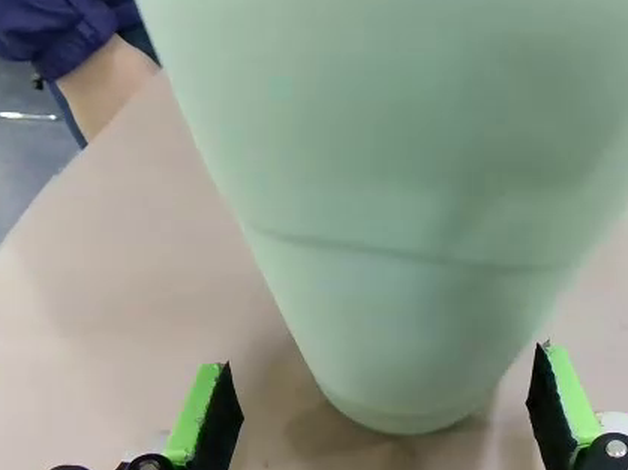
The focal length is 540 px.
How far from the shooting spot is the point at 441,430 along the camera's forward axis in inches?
6.04

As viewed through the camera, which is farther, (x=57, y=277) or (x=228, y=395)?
(x=57, y=277)

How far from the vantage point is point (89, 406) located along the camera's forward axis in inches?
6.82

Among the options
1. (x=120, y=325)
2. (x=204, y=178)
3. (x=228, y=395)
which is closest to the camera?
(x=228, y=395)

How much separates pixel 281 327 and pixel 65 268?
10.0cm

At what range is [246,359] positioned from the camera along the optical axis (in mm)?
178

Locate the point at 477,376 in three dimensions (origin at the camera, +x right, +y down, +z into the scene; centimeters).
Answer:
(3.9, 3.4, 12.2)

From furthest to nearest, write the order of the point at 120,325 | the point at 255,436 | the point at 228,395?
the point at 120,325
the point at 255,436
the point at 228,395

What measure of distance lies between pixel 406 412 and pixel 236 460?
5.7 cm

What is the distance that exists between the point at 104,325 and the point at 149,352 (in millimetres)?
24

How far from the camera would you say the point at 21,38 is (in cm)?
32.5

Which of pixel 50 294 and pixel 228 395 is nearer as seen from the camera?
pixel 228 395

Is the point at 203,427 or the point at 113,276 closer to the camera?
the point at 203,427

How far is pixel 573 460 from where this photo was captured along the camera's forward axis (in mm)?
94

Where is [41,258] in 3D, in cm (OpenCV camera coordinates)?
(-12.1, 1.1, 22.0)

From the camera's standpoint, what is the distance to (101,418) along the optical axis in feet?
0.56

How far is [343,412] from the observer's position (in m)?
0.16

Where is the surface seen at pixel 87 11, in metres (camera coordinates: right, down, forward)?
(-0.163, -0.157, 0.339)

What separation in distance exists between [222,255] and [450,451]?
0.11 m

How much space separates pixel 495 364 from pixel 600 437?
0.03m

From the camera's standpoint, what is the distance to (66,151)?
63.89 inches

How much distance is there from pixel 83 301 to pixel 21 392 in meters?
0.04

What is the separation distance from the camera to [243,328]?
0.609 ft
